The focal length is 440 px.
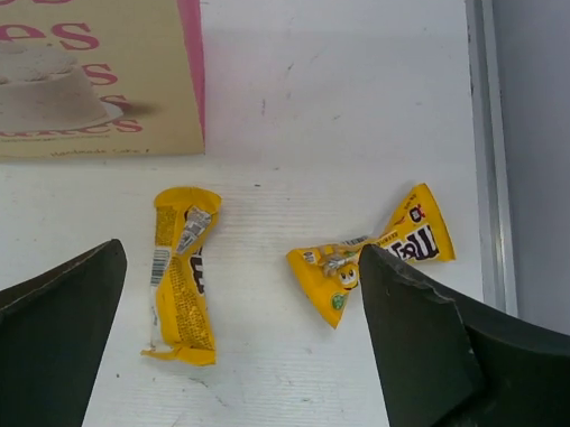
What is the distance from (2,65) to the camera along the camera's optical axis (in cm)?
20.2

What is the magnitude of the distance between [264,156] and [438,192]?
5.99 inches

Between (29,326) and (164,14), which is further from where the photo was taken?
(164,14)

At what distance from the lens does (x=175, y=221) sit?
33.5 cm

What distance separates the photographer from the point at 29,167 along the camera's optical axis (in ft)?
1.130

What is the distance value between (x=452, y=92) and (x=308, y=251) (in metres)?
0.203

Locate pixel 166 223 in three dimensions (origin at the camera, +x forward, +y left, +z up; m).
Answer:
(0.339, 0.093, -0.008)

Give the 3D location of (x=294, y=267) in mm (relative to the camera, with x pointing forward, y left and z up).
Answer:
(328, -7, -40)

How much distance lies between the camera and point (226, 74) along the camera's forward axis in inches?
14.85

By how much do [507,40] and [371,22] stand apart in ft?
0.454

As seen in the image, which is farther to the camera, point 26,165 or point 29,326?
point 26,165

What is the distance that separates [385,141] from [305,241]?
0.368ft

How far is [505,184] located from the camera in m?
0.405

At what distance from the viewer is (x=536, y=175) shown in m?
0.387

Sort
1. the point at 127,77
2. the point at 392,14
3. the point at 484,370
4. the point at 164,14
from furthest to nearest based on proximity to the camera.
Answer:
the point at 392,14, the point at 127,77, the point at 164,14, the point at 484,370

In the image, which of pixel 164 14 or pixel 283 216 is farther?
pixel 283 216

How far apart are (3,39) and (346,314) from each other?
0.293m

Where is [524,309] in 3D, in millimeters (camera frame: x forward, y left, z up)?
(390, -206, -83)

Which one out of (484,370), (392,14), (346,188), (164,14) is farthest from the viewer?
(392,14)

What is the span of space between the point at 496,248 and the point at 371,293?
0.974 feet

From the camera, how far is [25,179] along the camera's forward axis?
0.343 metres

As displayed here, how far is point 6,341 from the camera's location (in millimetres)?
78

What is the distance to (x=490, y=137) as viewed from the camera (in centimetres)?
40.4
